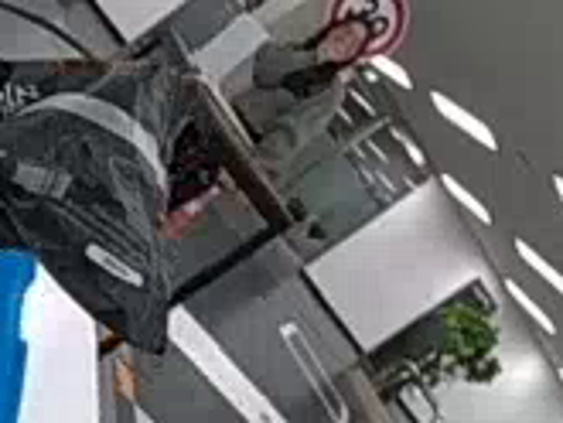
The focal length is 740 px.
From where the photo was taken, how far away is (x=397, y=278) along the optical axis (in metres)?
7.385

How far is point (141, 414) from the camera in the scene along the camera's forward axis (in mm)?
2931

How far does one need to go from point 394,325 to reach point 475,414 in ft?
3.640

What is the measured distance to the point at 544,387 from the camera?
24.317 feet

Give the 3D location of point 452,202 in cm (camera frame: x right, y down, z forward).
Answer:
(166.0, -9.9, 745.0)

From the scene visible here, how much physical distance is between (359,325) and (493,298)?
1.338 m

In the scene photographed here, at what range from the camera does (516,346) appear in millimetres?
7487

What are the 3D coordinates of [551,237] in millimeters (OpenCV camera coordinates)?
(2140, 192, 6113)

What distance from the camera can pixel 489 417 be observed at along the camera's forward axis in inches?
287.55

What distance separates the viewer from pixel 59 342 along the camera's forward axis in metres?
0.765

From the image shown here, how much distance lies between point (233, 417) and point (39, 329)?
3.414 meters

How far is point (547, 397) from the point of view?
739.4 centimetres

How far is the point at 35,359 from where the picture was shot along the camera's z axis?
69.6 centimetres

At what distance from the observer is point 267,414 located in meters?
4.486

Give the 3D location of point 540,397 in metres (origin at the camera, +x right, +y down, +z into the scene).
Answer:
(2.451, 1.759, 7.389)
